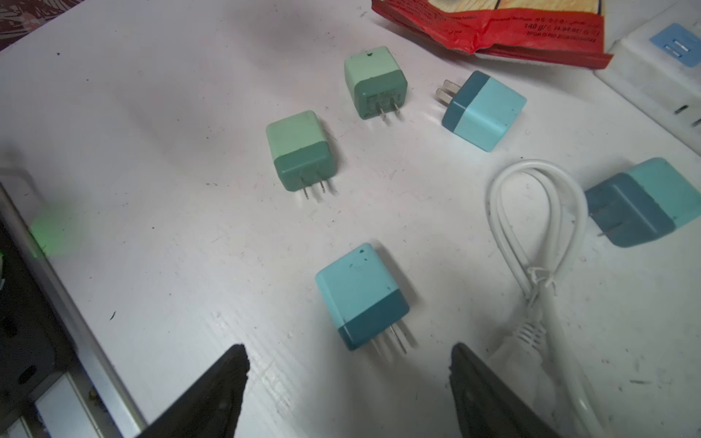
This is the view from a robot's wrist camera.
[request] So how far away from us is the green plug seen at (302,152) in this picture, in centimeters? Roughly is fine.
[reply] It's roughly 17 centimeters from the lens.
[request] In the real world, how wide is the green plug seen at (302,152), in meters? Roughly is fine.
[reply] I'd put it at 0.04 meters.
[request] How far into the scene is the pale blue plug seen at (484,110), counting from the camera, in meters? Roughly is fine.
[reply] Looks like 0.18 meters.
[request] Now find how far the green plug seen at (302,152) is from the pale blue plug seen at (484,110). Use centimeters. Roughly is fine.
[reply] Best guess: 13 centimeters.
